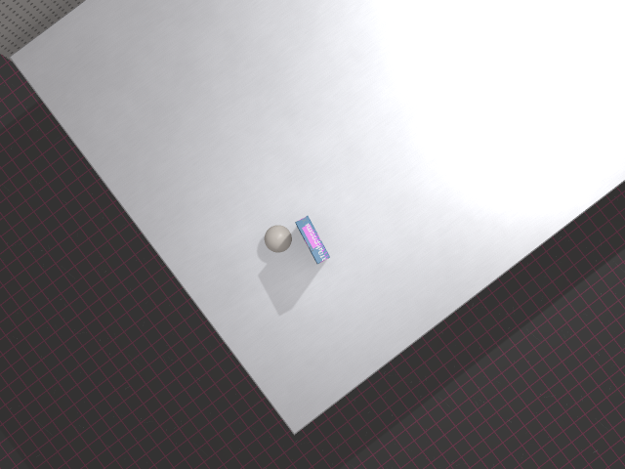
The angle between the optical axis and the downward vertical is 2°.
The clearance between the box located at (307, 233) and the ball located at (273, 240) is 0.012 metres.
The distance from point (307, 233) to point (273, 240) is 0.094 metres.
